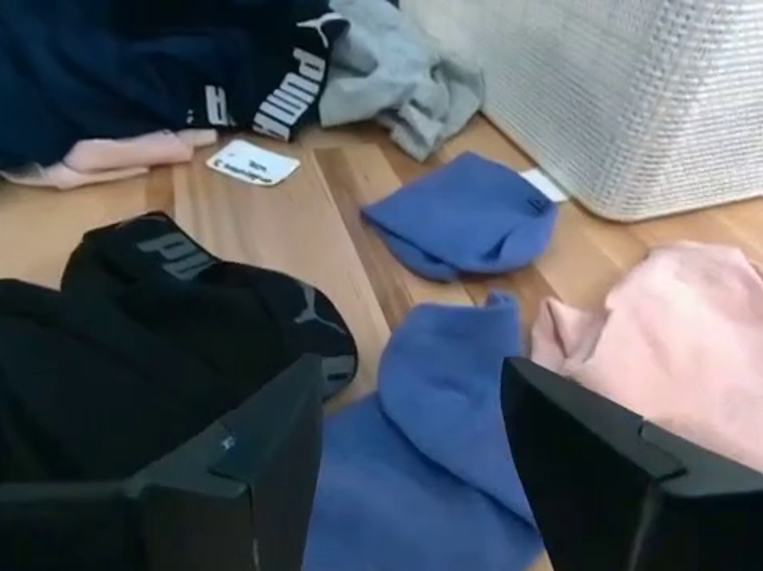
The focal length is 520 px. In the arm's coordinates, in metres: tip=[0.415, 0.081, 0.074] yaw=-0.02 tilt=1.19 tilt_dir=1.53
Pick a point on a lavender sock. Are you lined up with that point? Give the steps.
Lavender sock: at (445, 399)
Where the gripper would land, going straight down: (399, 528)
Gap right in the picture ≈ 0.019 m
Gap up in the picture ≈ 0.048 m
Picture right, in the arm's axes = (cos(yaw), sin(yaw)) = (cos(-0.02), sin(-0.02)) = (1.000, -0.020)
Picture up, in the arm's axes = (-sin(yaw), cos(yaw)) = (0.020, 1.000)
Move = gap right · picture right + gap up · picture up = 0.019 · (1.000, -0.020) + 0.048 · (0.020, 1.000) = (0.020, 0.048) m
Goal = tip + move = (0.415, 0.081) + (0.020, 0.048) = (0.435, 0.129) m
Length of the move = √(0.020² + 0.048²) = 0.052 m
Lined up (within 0.02 m)? 0.052 ≥ 0.02, so no
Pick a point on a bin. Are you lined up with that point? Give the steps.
Bin: at (685, 96)
Where the gripper would land, going straight down: (399, 528)
Gap right in the picture ≈ 0.136 m
Gap up in the picture ≈ 0.173 m
Picture right, in the arm's axes = (cos(yaw), sin(yaw)) = (cos(-0.02), sin(-0.02)) = (1.000, -0.020)
Picture up, in the arm's axes = (-sin(yaw), cos(yaw)) = (0.020, 1.000)
Move = gap right · picture right + gap up · picture up = 0.136 · (1.000, -0.020) + 0.173 · (0.020, 1.000) = (0.139, 0.170) m
Goal = tip + move = (0.415, 0.081) + (0.139, 0.170) = (0.554, 0.251) m
Length of the move = √(0.139² + 0.170²) = 0.220 m
Lined up (within 0.02 m)? 0.220 ≥ 0.02, so no
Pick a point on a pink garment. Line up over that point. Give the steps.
Pink garment: at (693, 346)
Where the gripper would land, going straight down: (399, 528)
Gap right in the picture ≈ 0.127 m
Gap up in the picture ≈ 0.078 m
Picture right, in the arm's axes = (cos(yaw), sin(yaw)) = (cos(-0.02), sin(-0.02)) = (1.000, -0.020)
Picture up, in the arm's axes = (-sin(yaw), cos(yaw)) = (0.020, 1.000)
Move = gap right · picture right + gap up · picture up = 0.127 · (1.000, -0.020) + 0.078 · (0.020, 1.000) = (0.129, 0.075) m
Goal = tip + move = (0.415, 0.081) + (0.129, 0.075) = (0.544, 0.156) m
Length of the move = √(0.129² + 0.075²) = 0.149 m
Lined up before the move (within 0.02 m)? 0.149 ≥ 0.02, so no
